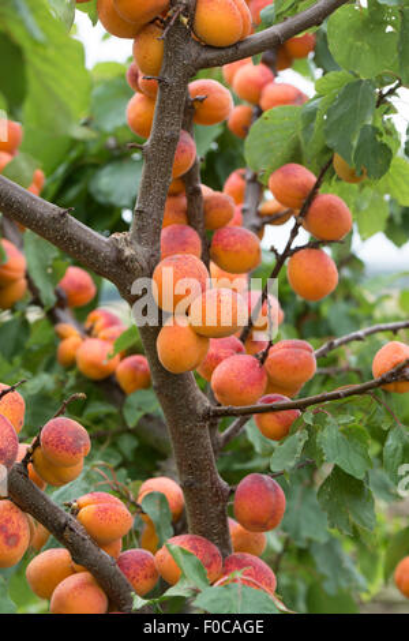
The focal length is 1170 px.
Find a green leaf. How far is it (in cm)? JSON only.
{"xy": [349, 116], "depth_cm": 87.0}
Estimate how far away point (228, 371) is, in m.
0.876
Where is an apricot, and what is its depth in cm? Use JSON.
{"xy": [197, 550], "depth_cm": 85.1}
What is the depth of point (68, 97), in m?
0.568
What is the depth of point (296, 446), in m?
0.845
